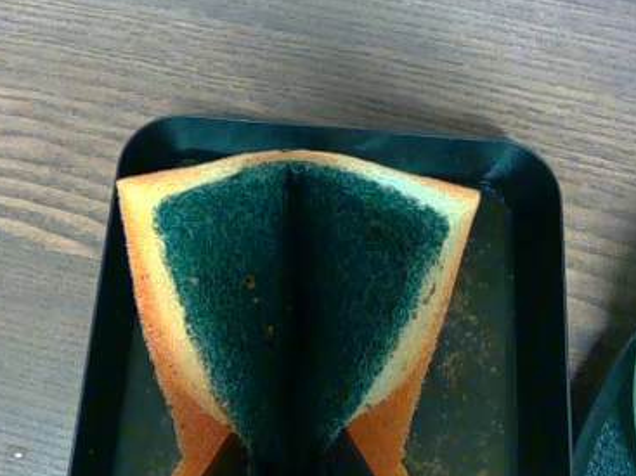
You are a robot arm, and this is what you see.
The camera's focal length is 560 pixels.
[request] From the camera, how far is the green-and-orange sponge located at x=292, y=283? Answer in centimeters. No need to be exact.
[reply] Close to 8 centimeters.
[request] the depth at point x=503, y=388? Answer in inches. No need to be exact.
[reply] About 10 inches from the camera.
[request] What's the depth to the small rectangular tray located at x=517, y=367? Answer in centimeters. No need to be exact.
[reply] I'd estimate 26 centimeters.
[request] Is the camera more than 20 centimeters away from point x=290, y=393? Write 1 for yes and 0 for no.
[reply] 0
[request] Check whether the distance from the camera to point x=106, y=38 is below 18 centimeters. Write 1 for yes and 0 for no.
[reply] 0
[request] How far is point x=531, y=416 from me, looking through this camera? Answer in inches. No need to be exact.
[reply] I'd say 10 inches.
